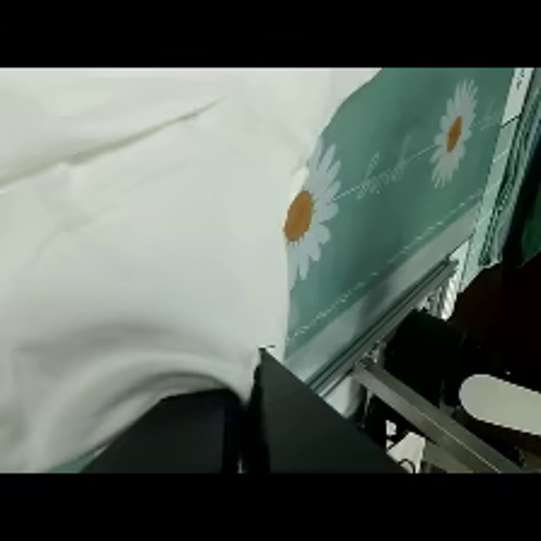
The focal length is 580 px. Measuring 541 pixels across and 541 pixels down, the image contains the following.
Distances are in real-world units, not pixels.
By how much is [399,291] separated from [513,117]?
35.3cm

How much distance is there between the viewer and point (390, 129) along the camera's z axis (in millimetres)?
518

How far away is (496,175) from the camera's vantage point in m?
0.869

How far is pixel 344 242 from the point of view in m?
0.520

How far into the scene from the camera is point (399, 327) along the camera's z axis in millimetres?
675

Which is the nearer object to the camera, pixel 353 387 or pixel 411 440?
pixel 353 387

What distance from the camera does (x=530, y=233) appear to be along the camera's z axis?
94.7 centimetres

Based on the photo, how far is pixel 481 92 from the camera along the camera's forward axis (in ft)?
2.250

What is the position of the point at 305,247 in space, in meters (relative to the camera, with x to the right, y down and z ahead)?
(0.043, -0.026, 0.466)

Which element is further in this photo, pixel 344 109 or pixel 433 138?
pixel 433 138

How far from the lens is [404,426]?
2.135 feet

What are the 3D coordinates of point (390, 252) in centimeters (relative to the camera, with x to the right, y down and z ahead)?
(14.8, -3.0, 62.1)

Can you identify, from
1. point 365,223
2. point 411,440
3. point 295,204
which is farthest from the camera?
point 411,440

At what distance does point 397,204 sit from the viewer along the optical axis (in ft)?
1.941

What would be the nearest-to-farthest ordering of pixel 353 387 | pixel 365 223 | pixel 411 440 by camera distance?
pixel 365 223 < pixel 353 387 < pixel 411 440

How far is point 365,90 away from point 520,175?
21.84 inches

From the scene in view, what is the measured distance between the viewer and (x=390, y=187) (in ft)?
1.843

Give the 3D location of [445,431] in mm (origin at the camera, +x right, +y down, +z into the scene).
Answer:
(177, 138, 530)

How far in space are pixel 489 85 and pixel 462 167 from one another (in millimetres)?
100

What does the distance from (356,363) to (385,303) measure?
0.091 m

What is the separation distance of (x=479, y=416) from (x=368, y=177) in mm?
273

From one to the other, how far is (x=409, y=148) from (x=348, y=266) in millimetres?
134
